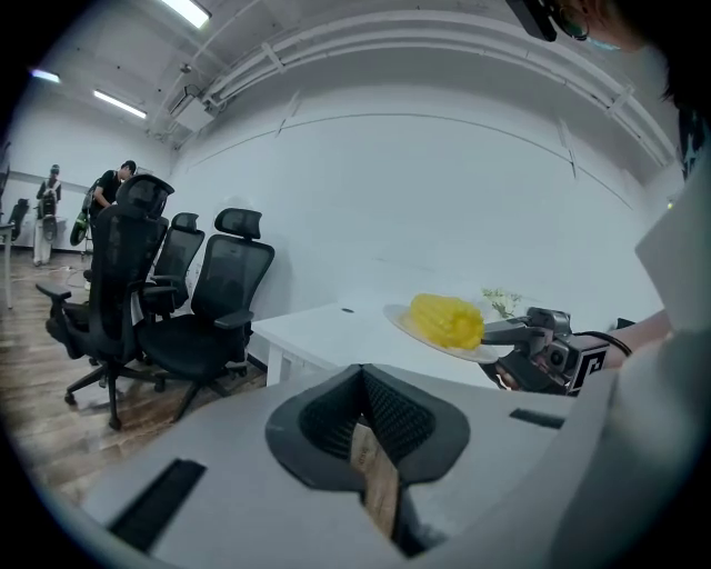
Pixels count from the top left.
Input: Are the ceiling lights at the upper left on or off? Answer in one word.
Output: On
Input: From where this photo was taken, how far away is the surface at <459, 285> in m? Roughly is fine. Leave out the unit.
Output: 0.82
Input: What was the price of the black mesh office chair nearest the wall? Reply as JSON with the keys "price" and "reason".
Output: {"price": null, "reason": "The photo does not show what the chair cost."}
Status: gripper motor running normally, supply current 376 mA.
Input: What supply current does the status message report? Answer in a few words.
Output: 376 mA
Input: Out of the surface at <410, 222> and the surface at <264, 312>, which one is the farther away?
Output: surface at <264, 312>
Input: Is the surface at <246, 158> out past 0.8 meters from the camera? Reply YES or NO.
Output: YES
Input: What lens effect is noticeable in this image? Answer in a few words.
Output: Strong fisheye distortion with dark corners
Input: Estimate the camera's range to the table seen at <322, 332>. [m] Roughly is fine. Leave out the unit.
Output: 0.52
